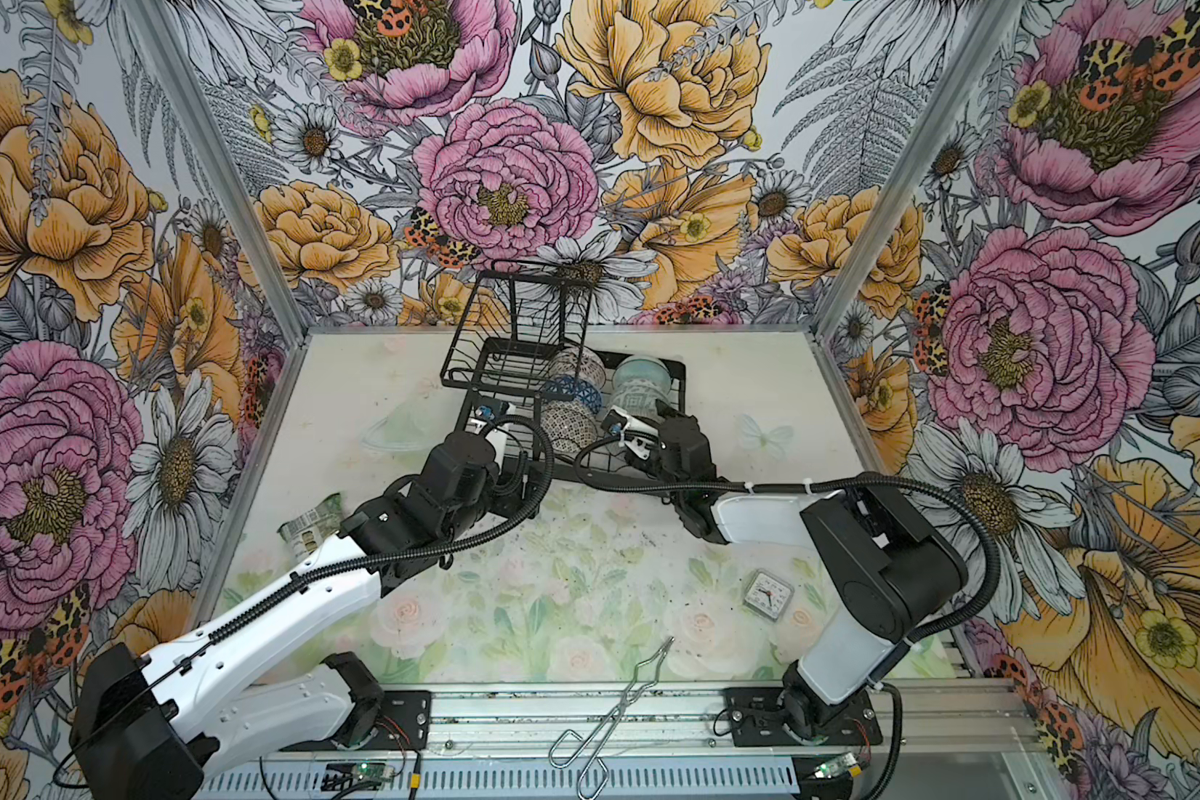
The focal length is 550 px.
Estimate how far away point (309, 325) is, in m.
1.273
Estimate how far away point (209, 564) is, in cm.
94.3
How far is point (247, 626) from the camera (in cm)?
44.9
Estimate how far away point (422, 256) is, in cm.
113.3
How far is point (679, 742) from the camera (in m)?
0.743
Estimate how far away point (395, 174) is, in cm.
99.6
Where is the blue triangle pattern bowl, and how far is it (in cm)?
(586, 394), 107.1 cm
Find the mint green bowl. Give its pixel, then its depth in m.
(641, 369), 1.070 m
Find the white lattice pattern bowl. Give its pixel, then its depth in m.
(584, 365), 1.118 m
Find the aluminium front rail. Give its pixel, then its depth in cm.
(681, 744), 74.7 cm
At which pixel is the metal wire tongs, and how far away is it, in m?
(570, 748), 0.735 m
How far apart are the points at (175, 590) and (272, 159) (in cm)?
73.0
